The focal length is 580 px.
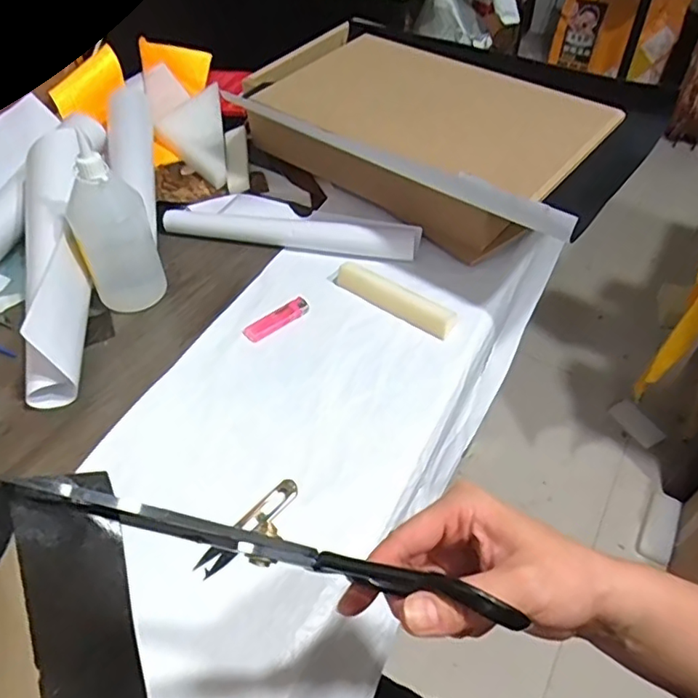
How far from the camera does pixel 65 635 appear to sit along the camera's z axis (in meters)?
0.239

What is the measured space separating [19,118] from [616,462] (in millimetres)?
1332

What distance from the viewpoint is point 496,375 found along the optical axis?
0.696 meters

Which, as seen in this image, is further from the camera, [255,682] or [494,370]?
[494,370]

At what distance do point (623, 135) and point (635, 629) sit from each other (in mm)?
568

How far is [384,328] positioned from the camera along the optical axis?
0.652 m

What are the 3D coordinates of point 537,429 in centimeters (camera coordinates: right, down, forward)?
(46.0, 19.6, 142.6)

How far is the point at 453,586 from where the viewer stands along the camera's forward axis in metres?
0.258

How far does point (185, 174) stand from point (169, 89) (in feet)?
0.598

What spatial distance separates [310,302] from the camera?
0.673 metres

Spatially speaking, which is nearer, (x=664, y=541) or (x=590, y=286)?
(x=664, y=541)

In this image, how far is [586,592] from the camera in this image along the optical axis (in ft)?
0.927

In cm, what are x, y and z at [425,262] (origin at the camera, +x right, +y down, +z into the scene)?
(9.4, -10.6, 71.9)

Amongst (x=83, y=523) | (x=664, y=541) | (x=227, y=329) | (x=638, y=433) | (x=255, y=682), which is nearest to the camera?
(x=83, y=523)

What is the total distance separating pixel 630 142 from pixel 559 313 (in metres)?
1.065

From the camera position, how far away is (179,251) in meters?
0.733

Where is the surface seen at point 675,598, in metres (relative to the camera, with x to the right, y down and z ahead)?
(0.176, 0.135, 0.316)

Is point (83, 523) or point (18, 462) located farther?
point (18, 462)

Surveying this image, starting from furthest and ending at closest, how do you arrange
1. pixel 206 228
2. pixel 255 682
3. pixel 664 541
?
pixel 664 541
pixel 206 228
pixel 255 682

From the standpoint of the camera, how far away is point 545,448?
1398 millimetres

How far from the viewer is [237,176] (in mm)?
824

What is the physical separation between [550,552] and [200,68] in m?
0.934

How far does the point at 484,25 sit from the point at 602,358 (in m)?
1.015
